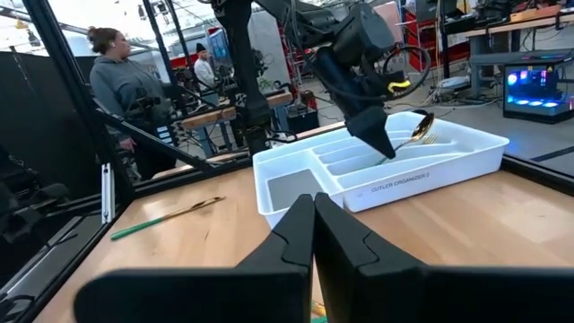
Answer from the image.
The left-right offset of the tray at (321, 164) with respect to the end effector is 5.2 centimeters to the right.
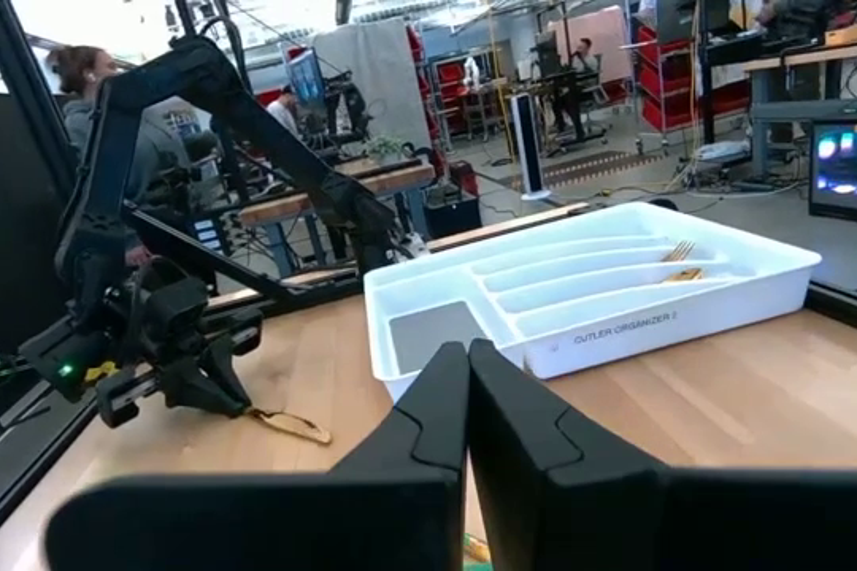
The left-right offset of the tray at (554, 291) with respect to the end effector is 12.8 centimeters to the right.
